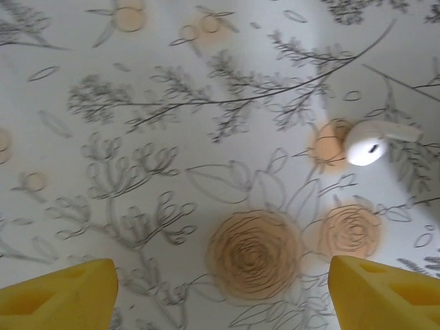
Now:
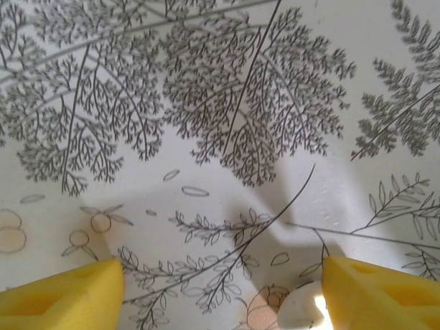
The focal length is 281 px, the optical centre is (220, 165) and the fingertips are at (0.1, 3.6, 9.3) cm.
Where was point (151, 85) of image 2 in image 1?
out of view
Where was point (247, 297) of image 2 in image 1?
[318, 124]
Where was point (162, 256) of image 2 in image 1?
[255, 68]
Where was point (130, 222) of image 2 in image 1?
[237, 29]
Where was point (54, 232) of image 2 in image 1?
[169, 21]
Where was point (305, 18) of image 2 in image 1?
out of view
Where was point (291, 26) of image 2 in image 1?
out of view
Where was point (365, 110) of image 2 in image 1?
out of view
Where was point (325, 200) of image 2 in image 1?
[398, 53]
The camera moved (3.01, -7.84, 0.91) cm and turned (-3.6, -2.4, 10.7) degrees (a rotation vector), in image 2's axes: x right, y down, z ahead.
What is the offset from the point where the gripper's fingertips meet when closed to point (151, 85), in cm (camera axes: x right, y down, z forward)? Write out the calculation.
In image 1: out of view, so can't triangulate
Depth ≈ 8.9 cm
Right of the camera = (x - centre x) · depth / focal length = (151 - 220) · 8.9 / 281 = -2.2 cm
Down from the camera = (y - centre y) · depth / focal length = (85 - 165) · 8.9 / 281 = -2.5 cm
Offset = (right, down, depth) - fingertips = (-2.2, -2.5, 8.9) - (0.1, 3.6, 9.3) = (-2.3, -6.1, -0.4) cm
Between the fingers? no
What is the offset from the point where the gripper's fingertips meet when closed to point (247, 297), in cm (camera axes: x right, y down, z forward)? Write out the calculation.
In image 1: (318, 124)
Lens distortion: small
Without the rotation = (318, 124) rotated by (3.6, 2.4, -10.7) degrees = (321, 86)
Disparity in y = 86 - 297 = -211 px
Pixels from centre = 86 - 165 = -79 px
Depth = (focal length · move down - pixels from centre · move ahead) / disparity = (281 · (-7.84) - (-79) · 0.91) / (-211) = (-2203.04 - (-71.89)) / (-211) = -2131.15 / (-211) = 10.1 cm
Right of the camera = (x - centre x) · depth / focal length = (247 - 220) · 10.1 / 281 = 1.0 cm
Down from the camera = (y - centre y) · depth / focal length = (297 - 165) · 10.1 / 281 = 4.7 cm
Offset = (right, down, depth) - fingertips = (1.0, 4.7, 10.1) - (0.1, 3.6, 9.3) = (0.9, 1.1, 0.8) cm
Between the fingers? maybe
